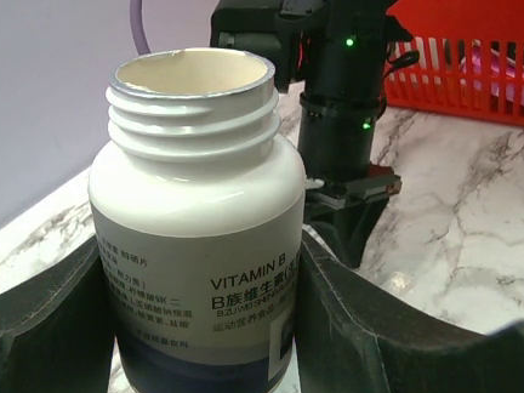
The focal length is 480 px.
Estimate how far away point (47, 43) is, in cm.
67.3
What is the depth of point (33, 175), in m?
0.720
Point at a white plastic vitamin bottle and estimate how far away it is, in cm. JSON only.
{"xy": [198, 181], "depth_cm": 9.1}
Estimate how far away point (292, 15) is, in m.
0.313
